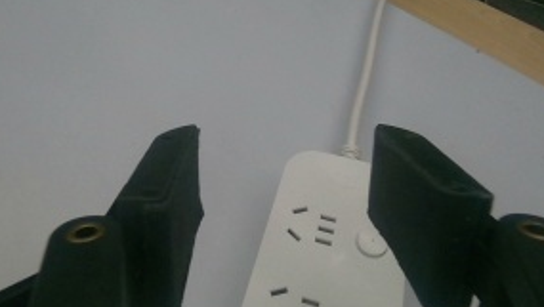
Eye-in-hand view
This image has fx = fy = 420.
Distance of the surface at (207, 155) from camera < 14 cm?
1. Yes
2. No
2
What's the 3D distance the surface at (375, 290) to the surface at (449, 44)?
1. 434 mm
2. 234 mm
2
